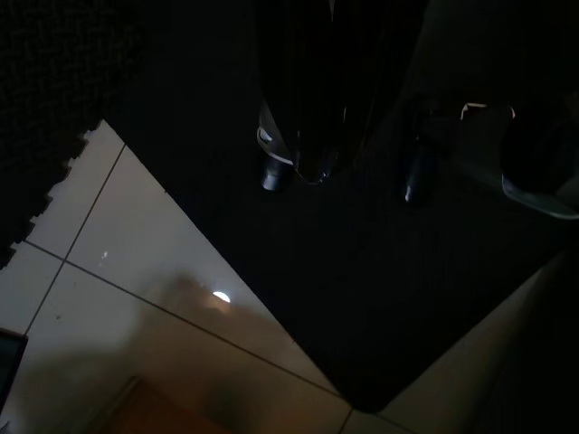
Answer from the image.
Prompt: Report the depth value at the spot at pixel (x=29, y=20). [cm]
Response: Approximately 44.2 centimeters.

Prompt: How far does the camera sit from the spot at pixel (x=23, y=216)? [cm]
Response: Approximately 56.2 centimeters.

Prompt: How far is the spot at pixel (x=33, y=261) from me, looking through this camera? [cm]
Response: Approximately 58.6 centimeters.

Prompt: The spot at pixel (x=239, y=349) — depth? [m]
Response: Approximately 0.618 meters.

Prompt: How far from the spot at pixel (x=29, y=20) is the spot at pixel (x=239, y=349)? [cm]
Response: Approximately 55.8 centimeters.

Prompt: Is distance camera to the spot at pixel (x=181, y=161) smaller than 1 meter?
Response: Yes.

